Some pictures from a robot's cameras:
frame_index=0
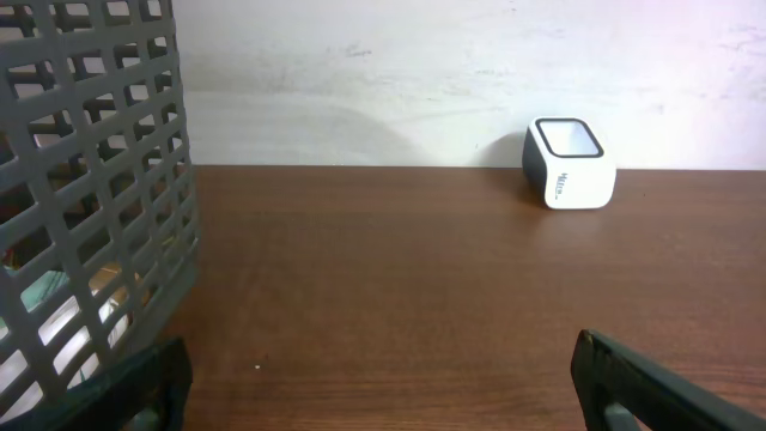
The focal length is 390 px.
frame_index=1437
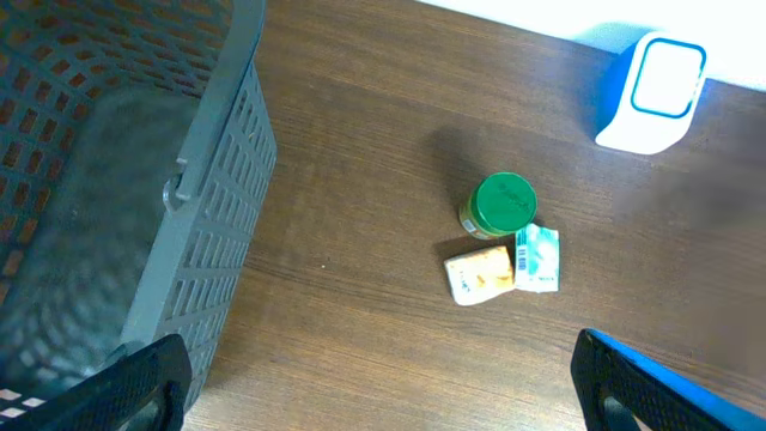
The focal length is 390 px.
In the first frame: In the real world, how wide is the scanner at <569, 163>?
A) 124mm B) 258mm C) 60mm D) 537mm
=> A
